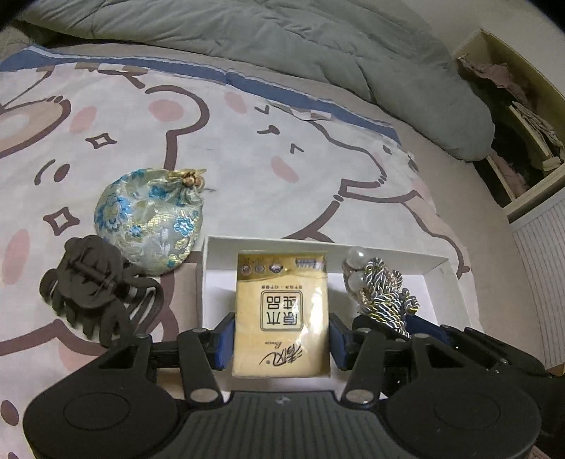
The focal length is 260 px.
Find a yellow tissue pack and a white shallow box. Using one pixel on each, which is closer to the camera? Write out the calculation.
Yellow tissue pack: at (281, 293), depth ≈ 14.2 cm
White shallow box: at (430, 278), depth ≈ 33.5 cm
Comparison: 14.2 < 33.5
Answer: yellow tissue pack
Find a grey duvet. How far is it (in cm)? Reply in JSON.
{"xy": [373, 48], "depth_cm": 53.7}
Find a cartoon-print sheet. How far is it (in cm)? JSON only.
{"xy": [287, 172], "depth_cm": 31.4}
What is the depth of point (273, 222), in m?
0.271
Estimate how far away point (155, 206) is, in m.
0.188
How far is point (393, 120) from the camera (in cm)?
63.1
